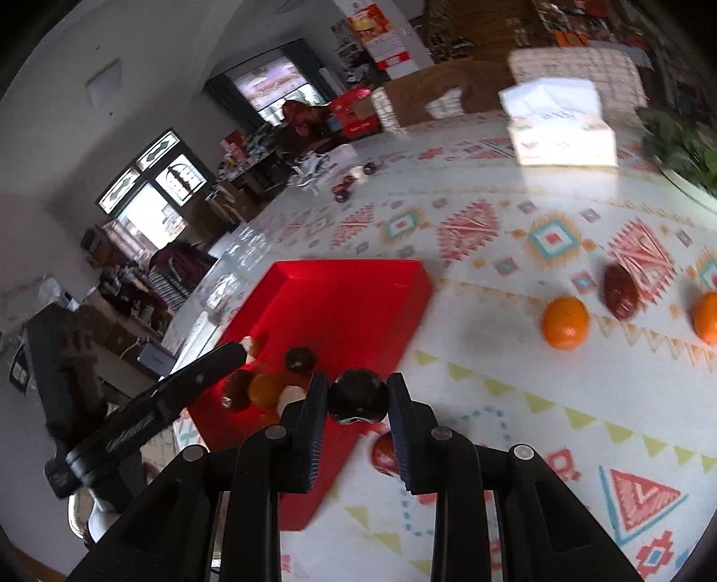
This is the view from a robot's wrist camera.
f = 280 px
Of the spot at pixel (x=348, y=462) and the spot at pixel (x=208, y=283), the more distant from the viewpoint is the spot at pixel (x=208, y=283).
The camera is separated from the spot at pixel (x=233, y=211) by 152.5 in.
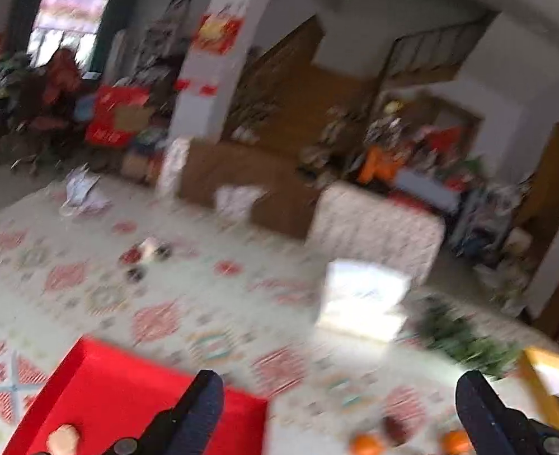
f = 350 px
Of the spot at pixel (x=250, y=231) and the spot at pixel (x=174, y=136), the more distant from the viewpoint is the spot at pixel (x=174, y=136).
The camera is separated from the spot at pixel (x=409, y=190) by 110.3 in.
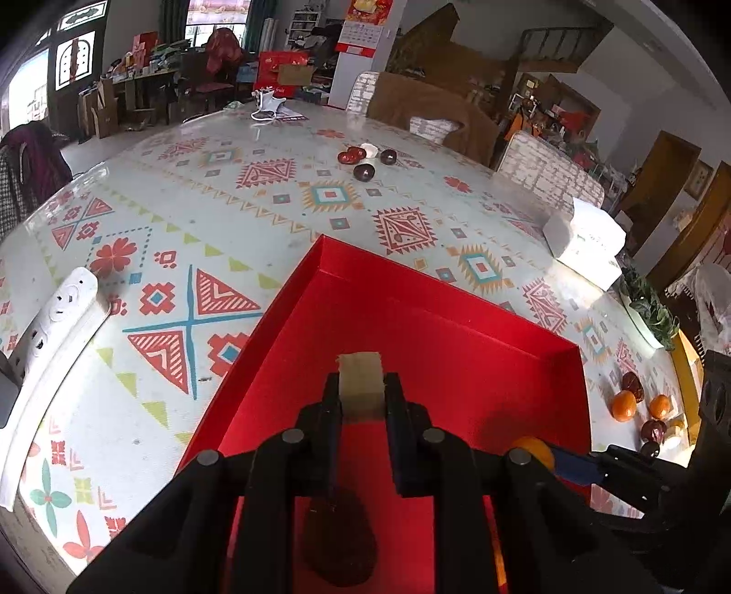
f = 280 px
Of the spot at pixel (x=553, y=381) and the spot at pixel (x=583, y=389), the more distant from the viewpoint is the spot at pixel (x=553, y=381).
The camera is separated from the spot at pixel (x=469, y=108) by 24.3 in.
